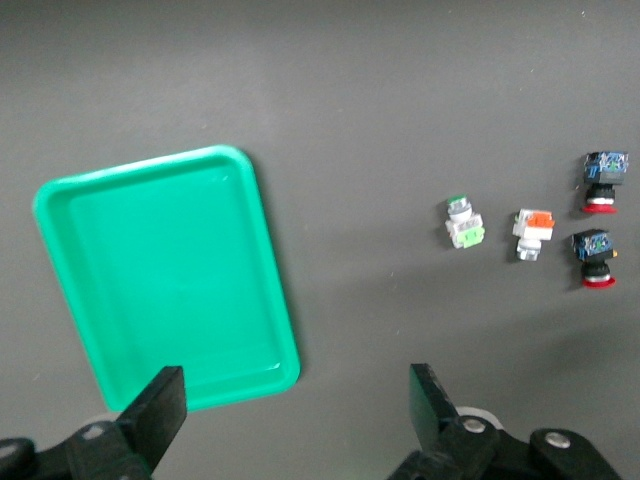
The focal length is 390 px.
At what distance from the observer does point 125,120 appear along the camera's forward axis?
0.464 metres

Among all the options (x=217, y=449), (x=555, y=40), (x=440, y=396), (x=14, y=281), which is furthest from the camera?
(x=217, y=449)

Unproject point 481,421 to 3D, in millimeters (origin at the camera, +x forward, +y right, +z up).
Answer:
(112, 46, -51)

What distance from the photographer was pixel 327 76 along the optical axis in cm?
46.4

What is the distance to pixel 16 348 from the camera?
521mm

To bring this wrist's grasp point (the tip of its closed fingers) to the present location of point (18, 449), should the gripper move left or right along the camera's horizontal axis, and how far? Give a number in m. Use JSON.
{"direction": "left", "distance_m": 0.066}

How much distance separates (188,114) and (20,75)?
7.65 inches

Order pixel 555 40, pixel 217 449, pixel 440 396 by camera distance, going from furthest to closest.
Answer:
pixel 217 449, pixel 555 40, pixel 440 396

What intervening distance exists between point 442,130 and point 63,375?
607 millimetres

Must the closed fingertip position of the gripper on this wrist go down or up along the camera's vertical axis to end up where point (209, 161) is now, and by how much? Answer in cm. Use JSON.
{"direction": "up", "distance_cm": 16.2}

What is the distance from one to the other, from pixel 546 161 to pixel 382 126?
221 mm

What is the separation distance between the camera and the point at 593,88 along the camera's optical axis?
481 millimetres

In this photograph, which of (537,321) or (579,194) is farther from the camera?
(537,321)

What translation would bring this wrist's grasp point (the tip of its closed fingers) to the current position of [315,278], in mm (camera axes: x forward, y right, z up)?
(355, 0, 16)

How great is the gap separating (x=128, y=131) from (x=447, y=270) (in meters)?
0.444

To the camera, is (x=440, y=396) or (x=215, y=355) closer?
(x=440, y=396)

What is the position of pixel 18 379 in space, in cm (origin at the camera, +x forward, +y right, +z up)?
(53.1, -42.1, -18.7)

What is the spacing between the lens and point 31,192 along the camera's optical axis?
47.7 centimetres

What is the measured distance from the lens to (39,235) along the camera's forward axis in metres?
0.489

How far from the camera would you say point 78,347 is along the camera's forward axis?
0.525 meters

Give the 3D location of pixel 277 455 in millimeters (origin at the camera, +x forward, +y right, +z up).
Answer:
(578, -68, -317)

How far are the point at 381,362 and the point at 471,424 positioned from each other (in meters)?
0.464

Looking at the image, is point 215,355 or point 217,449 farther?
point 217,449

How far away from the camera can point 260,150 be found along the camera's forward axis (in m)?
0.479

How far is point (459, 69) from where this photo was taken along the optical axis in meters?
0.469

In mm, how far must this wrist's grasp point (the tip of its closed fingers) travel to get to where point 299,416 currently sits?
444

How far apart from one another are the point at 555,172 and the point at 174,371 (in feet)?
1.730
